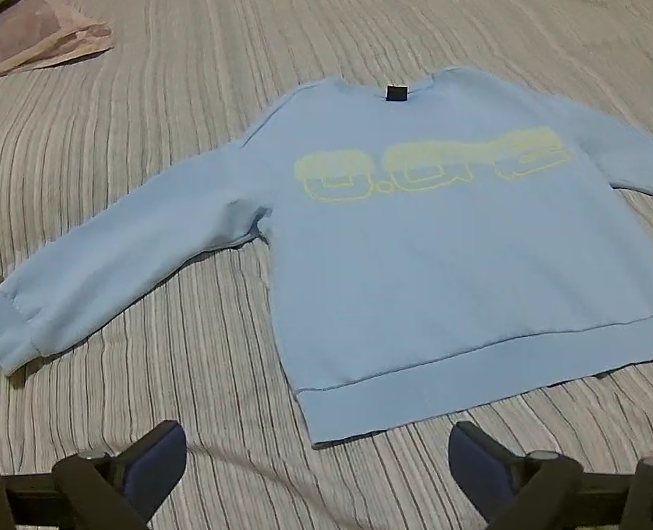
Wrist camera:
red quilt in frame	no
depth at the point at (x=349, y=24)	92 centimetres
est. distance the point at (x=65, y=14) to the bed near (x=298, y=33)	48 centimetres
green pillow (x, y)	not visible
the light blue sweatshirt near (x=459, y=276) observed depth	54 centimetres
